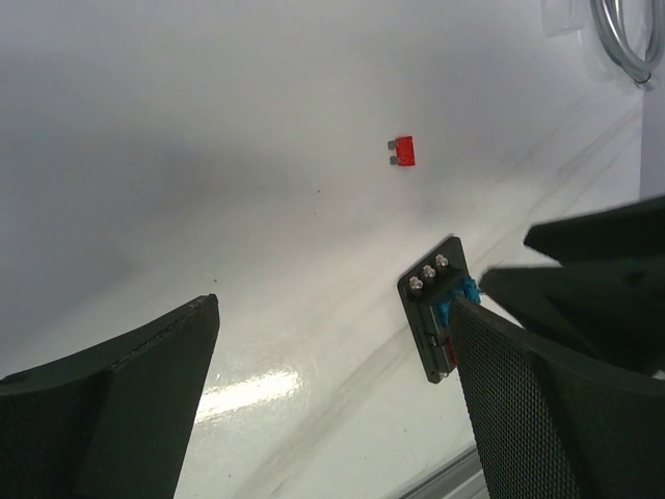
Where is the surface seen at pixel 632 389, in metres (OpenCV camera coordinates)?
(0.045, 0.021, 0.060)

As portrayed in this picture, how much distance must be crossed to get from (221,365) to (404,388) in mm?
137

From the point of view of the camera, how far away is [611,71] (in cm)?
49.8

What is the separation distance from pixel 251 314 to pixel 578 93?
437 millimetres

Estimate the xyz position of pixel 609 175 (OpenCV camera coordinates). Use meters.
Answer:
(0.352, -0.097, 0.512)

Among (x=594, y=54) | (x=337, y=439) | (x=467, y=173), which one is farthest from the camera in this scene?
(x=594, y=54)

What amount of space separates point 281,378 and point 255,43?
0.166m

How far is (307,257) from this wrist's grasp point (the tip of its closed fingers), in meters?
0.069

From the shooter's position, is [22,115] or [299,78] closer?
[22,115]

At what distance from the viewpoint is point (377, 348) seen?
0.834ft

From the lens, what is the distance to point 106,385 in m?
0.085

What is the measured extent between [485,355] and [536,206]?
32.4 cm

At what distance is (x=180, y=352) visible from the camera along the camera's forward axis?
0.120 metres

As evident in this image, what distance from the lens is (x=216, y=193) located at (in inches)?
7.20

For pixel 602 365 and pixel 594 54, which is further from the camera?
pixel 594 54

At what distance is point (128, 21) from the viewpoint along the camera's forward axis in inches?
6.16

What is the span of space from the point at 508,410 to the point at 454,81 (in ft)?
0.851

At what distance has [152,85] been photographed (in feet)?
0.535

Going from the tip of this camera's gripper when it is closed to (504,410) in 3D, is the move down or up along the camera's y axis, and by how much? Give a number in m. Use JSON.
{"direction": "down", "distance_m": 0.020}

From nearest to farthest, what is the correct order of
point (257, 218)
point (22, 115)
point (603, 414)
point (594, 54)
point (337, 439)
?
point (603, 414) < point (22, 115) < point (257, 218) < point (337, 439) < point (594, 54)

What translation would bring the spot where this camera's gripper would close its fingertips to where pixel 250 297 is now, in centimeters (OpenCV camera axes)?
(-3.3, 0.5, 4.7)

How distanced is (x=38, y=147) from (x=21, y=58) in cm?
2.9

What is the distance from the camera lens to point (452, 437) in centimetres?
31.2

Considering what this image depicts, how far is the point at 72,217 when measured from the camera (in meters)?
0.148

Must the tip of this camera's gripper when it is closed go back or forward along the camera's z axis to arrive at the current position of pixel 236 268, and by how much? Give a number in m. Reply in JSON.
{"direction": "forward", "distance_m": 0.041}

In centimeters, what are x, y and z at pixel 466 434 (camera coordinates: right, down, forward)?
(10.7, 14.7, 32.4)

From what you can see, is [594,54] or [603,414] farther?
[594,54]
